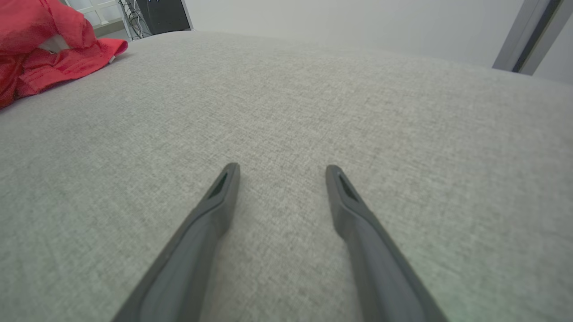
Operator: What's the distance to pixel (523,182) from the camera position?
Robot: Pixel (523,182) sits about 9.5 cm away.
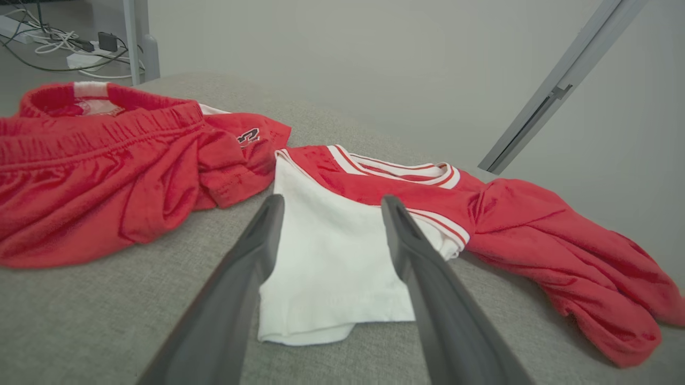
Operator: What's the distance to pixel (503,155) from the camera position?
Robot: Pixel (503,155) sits about 68.1 cm away.
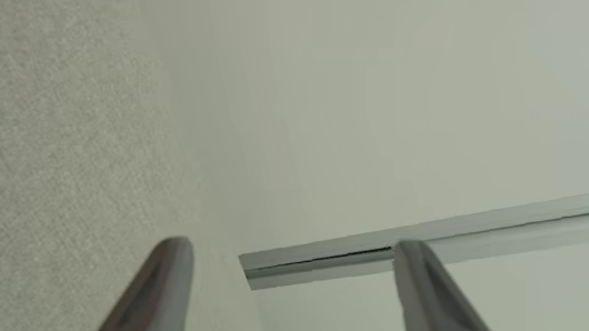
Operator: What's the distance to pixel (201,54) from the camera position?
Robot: Pixel (201,54) sits about 69.9 cm away.
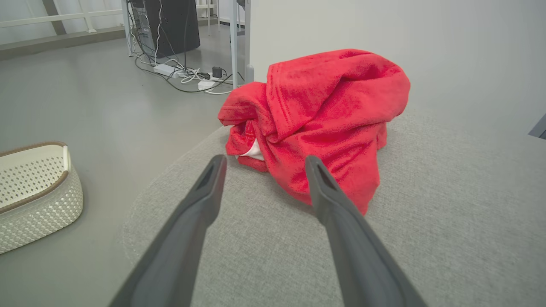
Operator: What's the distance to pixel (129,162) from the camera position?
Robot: Pixel (129,162) sits about 79.0 cm away.
